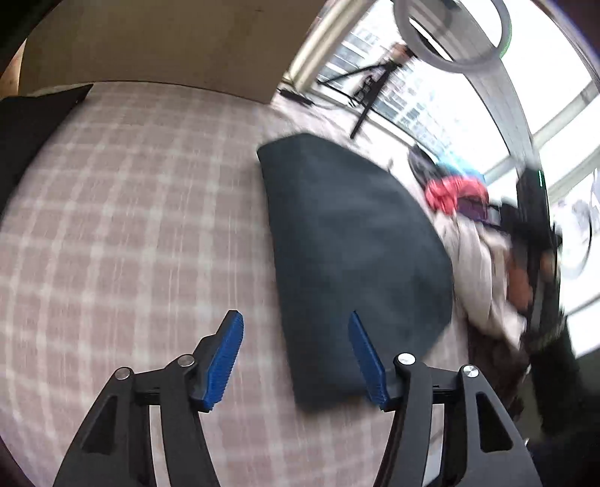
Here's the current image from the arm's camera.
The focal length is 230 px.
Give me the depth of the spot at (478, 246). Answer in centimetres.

30.4 cm

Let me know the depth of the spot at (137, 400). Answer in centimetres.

5.1 cm

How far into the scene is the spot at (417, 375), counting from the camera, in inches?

2.3 in

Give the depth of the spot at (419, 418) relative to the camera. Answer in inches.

1.7 in

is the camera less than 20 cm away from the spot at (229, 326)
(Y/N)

Y

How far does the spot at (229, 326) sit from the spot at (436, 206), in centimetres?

54.5 cm

